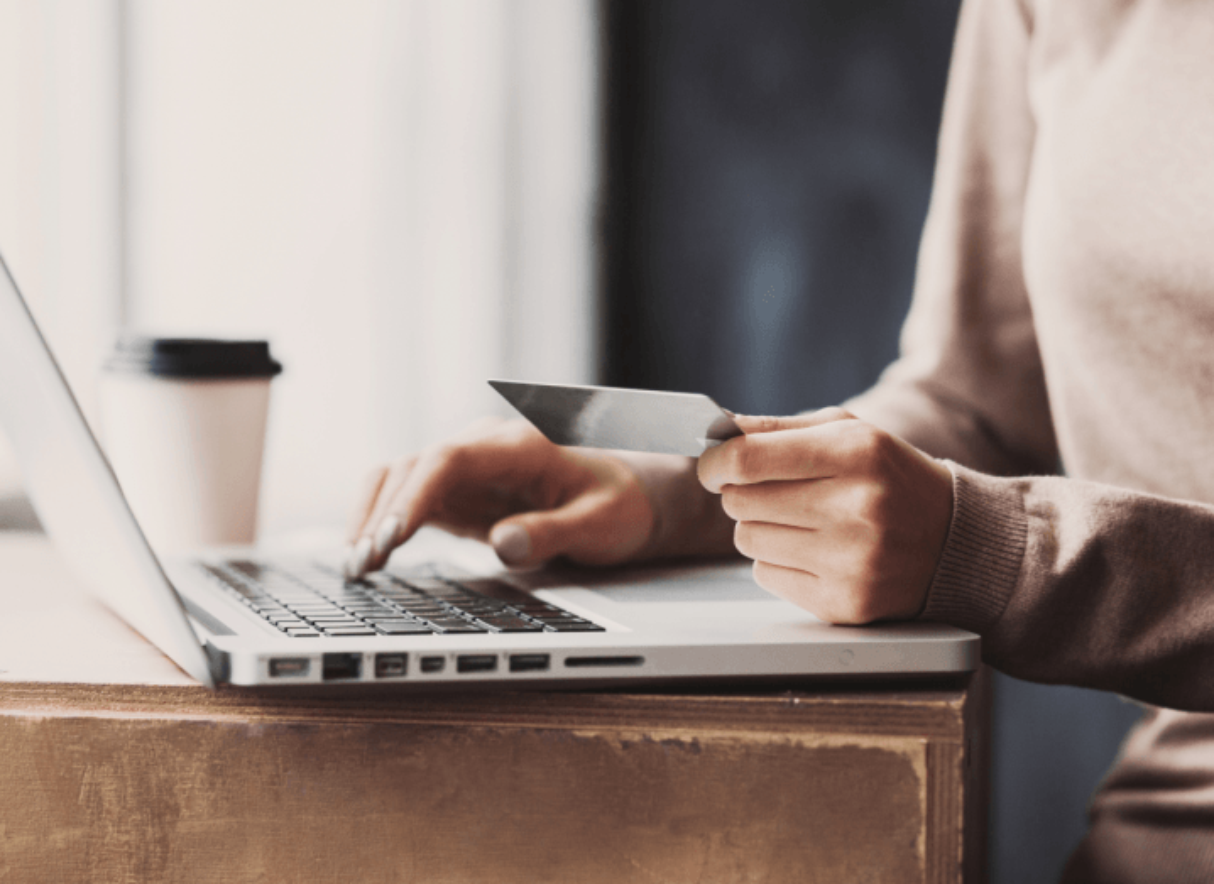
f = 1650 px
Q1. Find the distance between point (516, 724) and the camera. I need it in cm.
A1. That's 52.1 centimetres.

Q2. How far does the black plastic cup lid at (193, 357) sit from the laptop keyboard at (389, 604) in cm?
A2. It comes to 24.0 centimetres.

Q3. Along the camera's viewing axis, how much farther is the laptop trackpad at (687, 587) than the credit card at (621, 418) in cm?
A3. Roughly 11.0 centimetres farther from the camera.

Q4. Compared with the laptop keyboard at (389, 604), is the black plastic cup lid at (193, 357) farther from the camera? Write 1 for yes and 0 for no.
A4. 1

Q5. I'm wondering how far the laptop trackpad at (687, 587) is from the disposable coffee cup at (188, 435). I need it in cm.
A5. The distance is about 27.7 centimetres.

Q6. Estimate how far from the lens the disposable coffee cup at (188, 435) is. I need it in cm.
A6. 78.5 centimetres.

